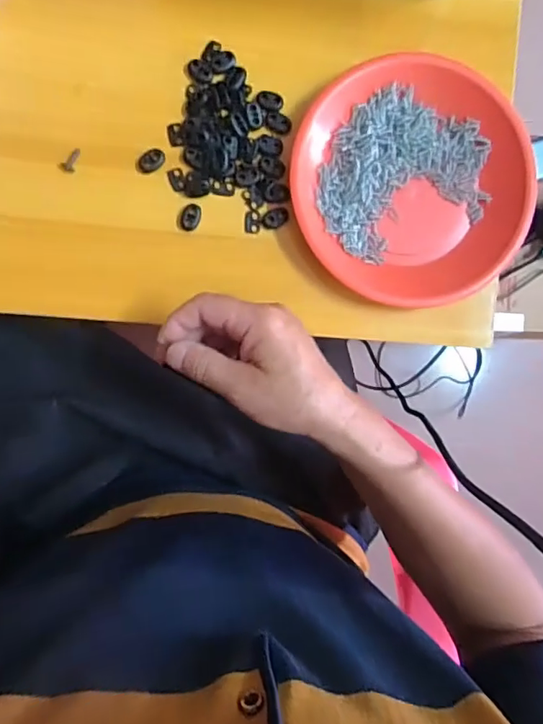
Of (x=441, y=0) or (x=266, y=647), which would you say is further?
(x=441, y=0)

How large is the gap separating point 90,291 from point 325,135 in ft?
0.737

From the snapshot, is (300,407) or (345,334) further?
(345,334)

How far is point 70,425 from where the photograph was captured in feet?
1.509

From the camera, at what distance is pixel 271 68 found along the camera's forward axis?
16.53 inches

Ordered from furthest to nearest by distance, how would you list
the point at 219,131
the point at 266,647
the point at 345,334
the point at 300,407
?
the point at 345,334
the point at 219,131
the point at 300,407
the point at 266,647

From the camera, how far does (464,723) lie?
10.64 inches

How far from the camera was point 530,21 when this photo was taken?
43.85 inches

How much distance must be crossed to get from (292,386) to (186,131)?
0.227 meters

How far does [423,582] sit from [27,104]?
484 mm

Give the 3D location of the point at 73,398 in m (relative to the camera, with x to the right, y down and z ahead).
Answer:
(-0.172, 0.031, 0.457)

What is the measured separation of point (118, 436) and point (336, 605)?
9.35 inches

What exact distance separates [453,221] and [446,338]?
10.0 centimetres

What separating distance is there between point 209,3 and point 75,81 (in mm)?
129

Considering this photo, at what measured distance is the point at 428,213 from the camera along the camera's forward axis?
1.392 ft

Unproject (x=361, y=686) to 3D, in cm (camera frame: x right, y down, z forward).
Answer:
(4.7, 16.9, 27.6)

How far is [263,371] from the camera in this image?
0.333 meters

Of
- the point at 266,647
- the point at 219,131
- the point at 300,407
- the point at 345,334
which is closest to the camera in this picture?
the point at 266,647

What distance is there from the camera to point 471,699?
0.281 m

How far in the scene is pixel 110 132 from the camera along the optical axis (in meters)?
0.410

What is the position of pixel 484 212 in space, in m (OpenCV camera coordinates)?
(0.178, -0.125, 0.425)

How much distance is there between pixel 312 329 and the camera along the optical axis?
1.492 feet

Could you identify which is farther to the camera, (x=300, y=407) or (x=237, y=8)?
(x=237, y=8)
